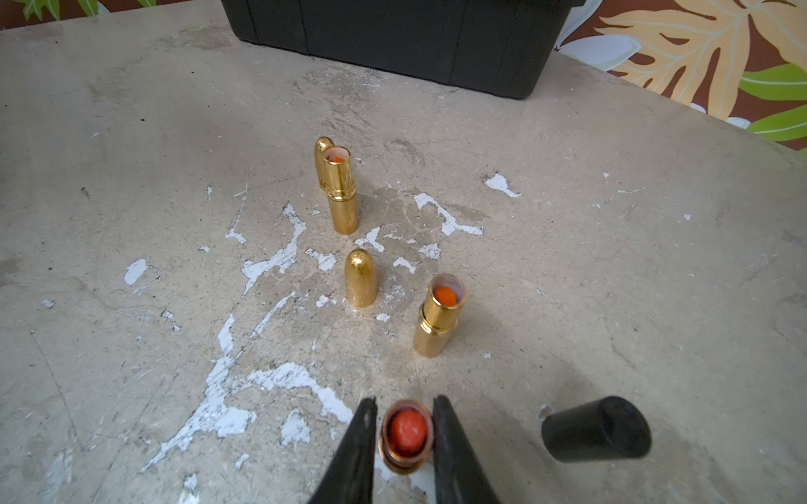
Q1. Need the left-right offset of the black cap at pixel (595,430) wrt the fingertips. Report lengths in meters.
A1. Close to 0.077 meters to the right.

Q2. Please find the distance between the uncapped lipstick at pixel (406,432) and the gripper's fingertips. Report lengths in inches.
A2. Distance is 0.3 inches.

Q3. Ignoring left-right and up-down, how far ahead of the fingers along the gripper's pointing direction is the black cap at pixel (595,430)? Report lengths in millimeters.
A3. Something like 9 millimeters.

